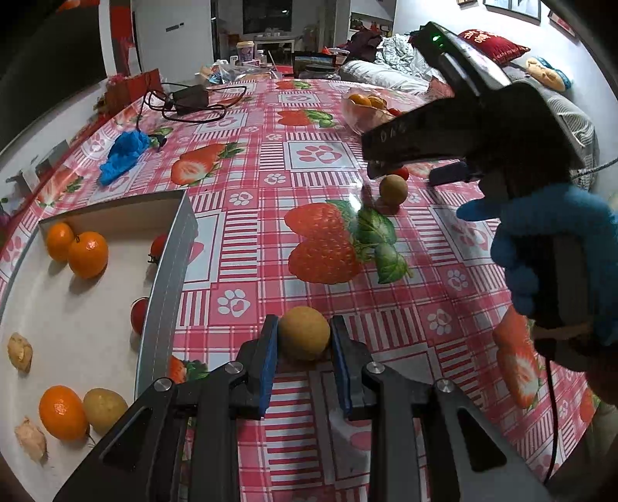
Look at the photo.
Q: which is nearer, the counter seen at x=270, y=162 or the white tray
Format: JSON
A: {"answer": "white tray"}
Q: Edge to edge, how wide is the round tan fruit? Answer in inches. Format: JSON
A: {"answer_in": 0.9}
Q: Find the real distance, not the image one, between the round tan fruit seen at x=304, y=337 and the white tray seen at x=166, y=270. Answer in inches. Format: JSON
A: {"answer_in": 3.2}
